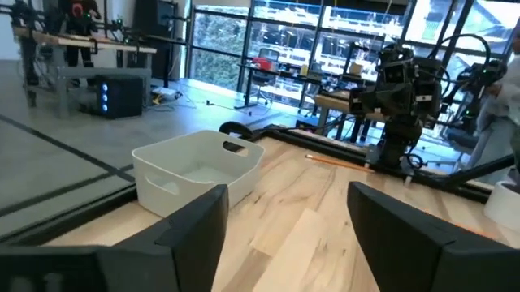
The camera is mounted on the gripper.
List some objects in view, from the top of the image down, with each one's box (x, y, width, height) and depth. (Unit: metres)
- wooden workbench: [12, 26, 145, 28], 2.646 m
- black office chair: [251, 48, 29, 57], 4.815 m
- red object: [253, 58, 18, 13], 4.585 m
- black office chair: [298, 62, 24, 55], 4.537 m
- black desk: [235, 64, 88, 46], 4.266 m
- black computer tower: [95, 75, 50, 44], 3.075 m
- white plastic bin: [132, 131, 133, 86], 0.325 m
- wooden workbench: [48, 138, 472, 154], 0.398 m
- white cylindrical container: [484, 182, 36, 50], 0.541 m

